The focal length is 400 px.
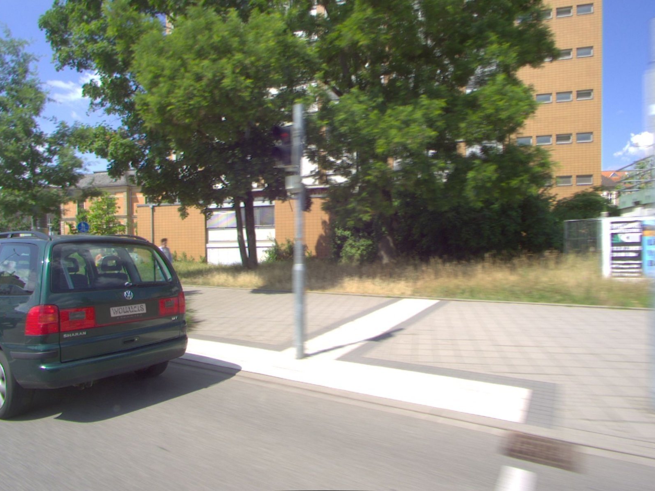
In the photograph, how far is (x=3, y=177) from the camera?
978 centimetres

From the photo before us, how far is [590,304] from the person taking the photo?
351 inches

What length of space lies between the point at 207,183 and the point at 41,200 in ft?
24.8

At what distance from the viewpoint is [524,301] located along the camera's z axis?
9.54 meters

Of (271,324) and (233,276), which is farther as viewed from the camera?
(233,276)

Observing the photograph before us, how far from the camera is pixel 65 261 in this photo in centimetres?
341

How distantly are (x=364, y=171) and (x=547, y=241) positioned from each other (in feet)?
38.9

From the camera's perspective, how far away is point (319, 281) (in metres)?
13.5

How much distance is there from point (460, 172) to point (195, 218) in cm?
2305

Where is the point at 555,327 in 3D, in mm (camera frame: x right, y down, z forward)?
(4033, 1393, 7130)

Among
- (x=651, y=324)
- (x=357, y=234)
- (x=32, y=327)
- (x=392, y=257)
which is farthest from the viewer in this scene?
(x=357, y=234)

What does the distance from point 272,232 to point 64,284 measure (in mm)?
26303

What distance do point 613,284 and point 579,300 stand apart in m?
1.00

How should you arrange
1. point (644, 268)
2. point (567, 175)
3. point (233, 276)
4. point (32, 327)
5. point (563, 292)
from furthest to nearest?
point (567, 175) > point (233, 276) > point (644, 268) > point (563, 292) > point (32, 327)

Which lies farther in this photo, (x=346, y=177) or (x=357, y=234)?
(x=357, y=234)

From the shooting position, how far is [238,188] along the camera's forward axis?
495 inches

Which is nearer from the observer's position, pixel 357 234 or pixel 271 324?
pixel 271 324

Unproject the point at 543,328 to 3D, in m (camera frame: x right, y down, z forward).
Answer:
(3.72, 1.39, 6.98)

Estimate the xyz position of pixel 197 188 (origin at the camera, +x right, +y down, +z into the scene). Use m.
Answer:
(-5.42, -2.28, 16.68)

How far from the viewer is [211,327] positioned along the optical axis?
7898 mm

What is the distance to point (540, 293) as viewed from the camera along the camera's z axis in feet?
32.3

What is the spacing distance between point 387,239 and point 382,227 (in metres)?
0.54

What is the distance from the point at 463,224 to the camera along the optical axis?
19.4 m
